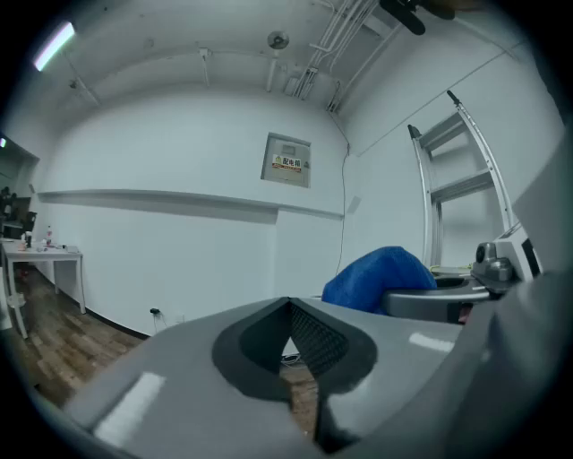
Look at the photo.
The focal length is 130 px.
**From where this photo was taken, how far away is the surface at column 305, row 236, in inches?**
The z-distance from the camera to the surface at column 305, row 236 is 47.4 inches.

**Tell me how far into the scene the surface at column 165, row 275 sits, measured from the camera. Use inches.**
Along the camera's viewing axis, the surface at column 165, row 275 is 36.2 inches out.

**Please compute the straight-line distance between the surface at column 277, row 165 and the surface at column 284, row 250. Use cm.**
As the crow flies, the surface at column 277, row 165 to the surface at column 284, row 250 is 79.0 centimetres.

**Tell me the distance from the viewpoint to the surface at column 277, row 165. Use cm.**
In this image, the depth of the surface at column 277, row 165 is roughly 119.9 centimetres.

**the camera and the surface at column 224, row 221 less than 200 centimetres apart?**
Yep

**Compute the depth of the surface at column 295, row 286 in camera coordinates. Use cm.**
The z-distance from the camera to the surface at column 295, row 286 is 112.3 centimetres.

